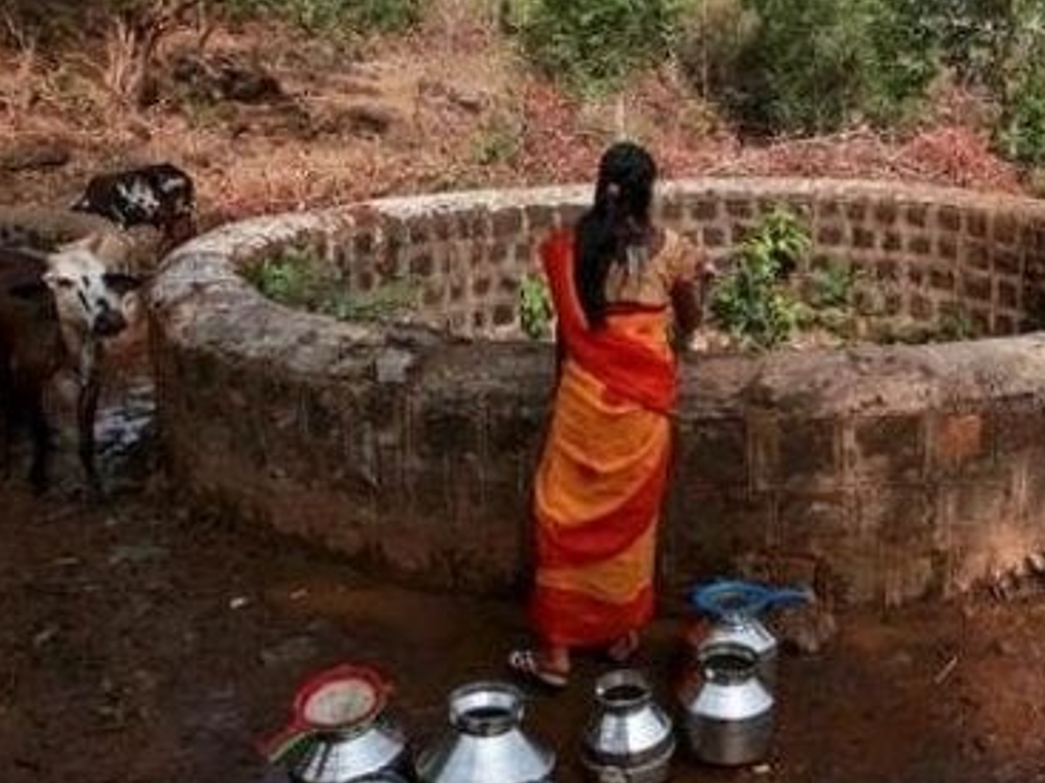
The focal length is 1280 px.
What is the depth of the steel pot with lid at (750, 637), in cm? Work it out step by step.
Edge pixels: (693, 660), (810, 594)
Real size ≈ 36.8 cm
Apparent size = √((810 − 693)² + (660 − 594)²) = 134 px
Depth = focal length × real size ÷ apparent size = 1280 × 36.8 ÷ 134 = 351.5 cm
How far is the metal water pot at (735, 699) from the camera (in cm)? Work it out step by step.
Edge pixels: (729, 645), (729, 768)
Real size ≈ 31.7 cm
Apparent size = 768 − 645 = 123 px
Depth = focal length × real size ÷ apparent size = 1280 × 31.7 ÷ 123 = 329.9 cm
